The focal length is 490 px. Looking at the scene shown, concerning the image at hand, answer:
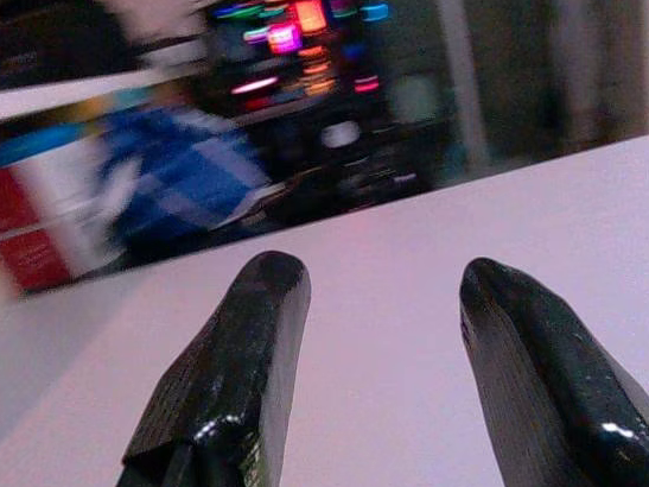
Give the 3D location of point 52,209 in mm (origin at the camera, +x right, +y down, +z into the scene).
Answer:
(-457, -57, 824)

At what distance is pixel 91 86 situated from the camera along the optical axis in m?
0.929

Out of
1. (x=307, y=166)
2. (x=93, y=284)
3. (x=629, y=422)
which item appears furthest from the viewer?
(x=307, y=166)

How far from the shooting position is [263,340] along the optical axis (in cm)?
6.9

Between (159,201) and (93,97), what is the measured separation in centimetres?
26.7

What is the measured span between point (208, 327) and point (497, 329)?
0.156ft

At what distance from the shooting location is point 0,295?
2.820ft

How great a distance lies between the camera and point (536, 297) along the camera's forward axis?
0.248 ft

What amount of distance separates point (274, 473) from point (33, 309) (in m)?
0.842

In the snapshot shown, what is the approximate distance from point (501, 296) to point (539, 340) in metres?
0.014

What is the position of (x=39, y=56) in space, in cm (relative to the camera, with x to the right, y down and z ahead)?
(-53.6, -35.2, 91.6)

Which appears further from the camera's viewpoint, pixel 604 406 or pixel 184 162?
pixel 184 162

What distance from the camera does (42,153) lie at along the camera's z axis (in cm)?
83.3

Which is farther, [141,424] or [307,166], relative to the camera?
[307,166]

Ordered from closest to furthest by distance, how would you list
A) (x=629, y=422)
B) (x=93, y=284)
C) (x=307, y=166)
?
1. (x=629, y=422)
2. (x=93, y=284)
3. (x=307, y=166)

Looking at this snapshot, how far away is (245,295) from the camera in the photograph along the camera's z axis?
79mm

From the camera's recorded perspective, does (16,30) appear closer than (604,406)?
No

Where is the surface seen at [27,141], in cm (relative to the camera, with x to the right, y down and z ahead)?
(-50.3, -17.3, 83.0)

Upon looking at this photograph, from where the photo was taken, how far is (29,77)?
887mm

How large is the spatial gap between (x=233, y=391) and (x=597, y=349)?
1.97 inches

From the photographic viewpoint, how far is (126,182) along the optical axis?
2.757 ft

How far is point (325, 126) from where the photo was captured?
982 millimetres

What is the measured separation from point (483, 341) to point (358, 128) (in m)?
0.955
